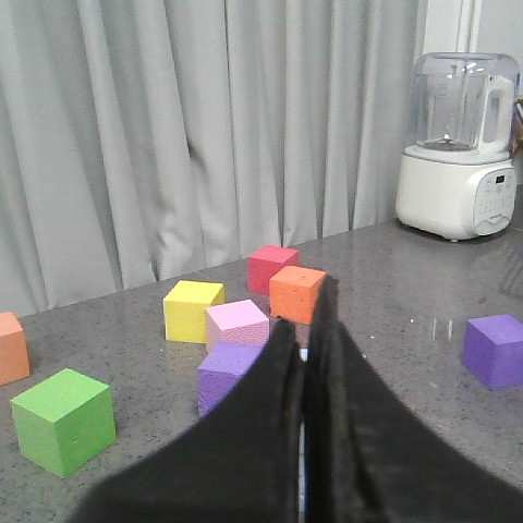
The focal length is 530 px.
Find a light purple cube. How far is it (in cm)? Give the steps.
Location: (501, 348)
Edge pixels: (501, 315), (501, 387)
Apparent size = 387 - 315 = 72 px
Real size ≈ 8.5 cm
Depth = focal length * real size / apparent size = 530 * 8.5 / 72 = 62.6 cm
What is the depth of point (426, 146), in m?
1.104
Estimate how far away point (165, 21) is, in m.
0.772
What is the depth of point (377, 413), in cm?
7.7
